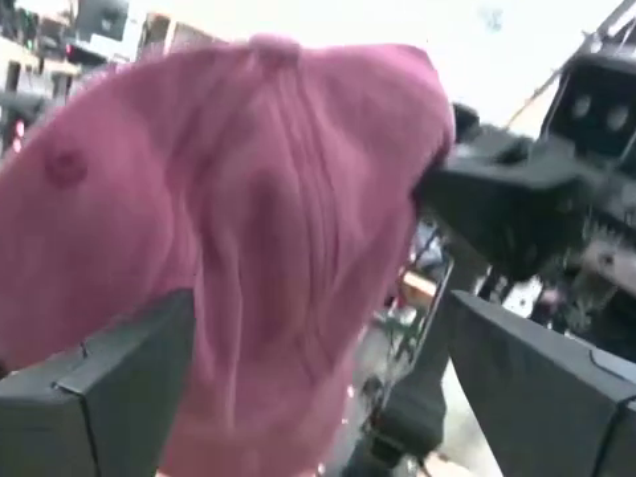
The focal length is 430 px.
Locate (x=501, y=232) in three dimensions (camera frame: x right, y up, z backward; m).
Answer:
(0.082, 0.003, -0.200)

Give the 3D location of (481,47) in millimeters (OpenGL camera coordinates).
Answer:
(1559, 1839, -4257)

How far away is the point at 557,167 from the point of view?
199 mm

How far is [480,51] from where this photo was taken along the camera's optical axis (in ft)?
14.02

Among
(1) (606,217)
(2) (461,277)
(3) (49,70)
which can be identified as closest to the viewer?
(1) (606,217)

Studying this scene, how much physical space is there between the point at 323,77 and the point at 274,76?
0.02 metres

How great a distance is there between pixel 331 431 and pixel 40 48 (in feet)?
13.80

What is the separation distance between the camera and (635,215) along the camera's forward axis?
196 mm

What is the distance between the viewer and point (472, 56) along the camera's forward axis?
14.153ft

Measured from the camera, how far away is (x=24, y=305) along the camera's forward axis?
11.0cm

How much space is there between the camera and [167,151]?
0.12 meters

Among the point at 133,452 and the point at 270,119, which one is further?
the point at 270,119

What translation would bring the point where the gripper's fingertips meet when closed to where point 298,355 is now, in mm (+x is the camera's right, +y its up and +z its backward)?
(-7, -20, -35)

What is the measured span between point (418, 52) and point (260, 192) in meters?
0.08

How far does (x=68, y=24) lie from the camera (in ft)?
11.73

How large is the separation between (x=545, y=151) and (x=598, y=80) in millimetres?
43

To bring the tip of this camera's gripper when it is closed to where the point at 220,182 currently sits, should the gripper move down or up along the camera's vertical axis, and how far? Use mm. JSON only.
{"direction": "up", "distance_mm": 36}

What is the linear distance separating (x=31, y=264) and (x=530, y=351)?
0.389ft

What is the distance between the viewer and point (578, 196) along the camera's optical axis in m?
0.19

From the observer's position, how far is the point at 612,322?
0.640 ft

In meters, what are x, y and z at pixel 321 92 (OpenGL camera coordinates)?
(0.001, 0.046, -0.135)

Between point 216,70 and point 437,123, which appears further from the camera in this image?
point 437,123

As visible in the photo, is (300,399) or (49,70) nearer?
(300,399)

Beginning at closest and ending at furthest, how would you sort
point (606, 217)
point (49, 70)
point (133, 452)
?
point (133, 452) < point (606, 217) < point (49, 70)

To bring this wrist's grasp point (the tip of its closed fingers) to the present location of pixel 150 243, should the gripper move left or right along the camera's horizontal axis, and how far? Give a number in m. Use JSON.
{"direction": "left", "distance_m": 0.046}

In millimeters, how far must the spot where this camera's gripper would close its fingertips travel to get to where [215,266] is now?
37

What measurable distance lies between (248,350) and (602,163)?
19.5 centimetres
